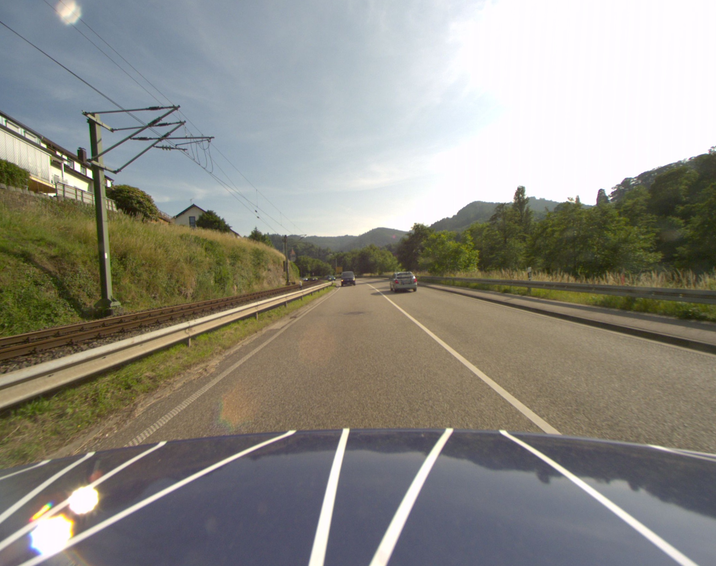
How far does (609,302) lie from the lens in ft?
31.3

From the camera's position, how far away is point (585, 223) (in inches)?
1432

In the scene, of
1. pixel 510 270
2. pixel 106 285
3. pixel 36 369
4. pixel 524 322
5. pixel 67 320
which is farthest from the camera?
pixel 510 270

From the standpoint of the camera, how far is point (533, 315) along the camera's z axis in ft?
34.0

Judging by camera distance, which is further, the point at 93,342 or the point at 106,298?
the point at 106,298

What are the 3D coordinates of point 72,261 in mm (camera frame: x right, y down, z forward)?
(-10983, -842, 11272)

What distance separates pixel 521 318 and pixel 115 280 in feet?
52.7

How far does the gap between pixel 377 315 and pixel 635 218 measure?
283ft

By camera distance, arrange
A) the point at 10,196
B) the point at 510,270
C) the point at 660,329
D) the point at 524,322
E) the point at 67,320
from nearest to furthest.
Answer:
the point at 660,329, the point at 524,322, the point at 67,320, the point at 10,196, the point at 510,270

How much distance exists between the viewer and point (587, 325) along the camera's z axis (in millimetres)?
8096

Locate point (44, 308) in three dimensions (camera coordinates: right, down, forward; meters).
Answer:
(-9.83, 0.80, 9.18)

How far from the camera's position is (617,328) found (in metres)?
7.34

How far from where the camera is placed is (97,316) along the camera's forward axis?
35.3 ft

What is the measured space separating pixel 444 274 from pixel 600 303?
72.0 ft

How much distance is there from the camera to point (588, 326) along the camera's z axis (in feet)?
26.5

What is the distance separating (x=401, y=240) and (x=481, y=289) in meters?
34.1

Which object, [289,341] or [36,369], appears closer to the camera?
[36,369]

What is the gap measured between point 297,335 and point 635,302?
9.56 m

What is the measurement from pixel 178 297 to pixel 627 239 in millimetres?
37922

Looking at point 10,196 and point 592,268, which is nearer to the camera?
point 10,196

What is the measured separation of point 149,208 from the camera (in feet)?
88.4

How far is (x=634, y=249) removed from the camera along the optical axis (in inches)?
1171

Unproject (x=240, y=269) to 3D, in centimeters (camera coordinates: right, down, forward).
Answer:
(-1045, -123, 2647)
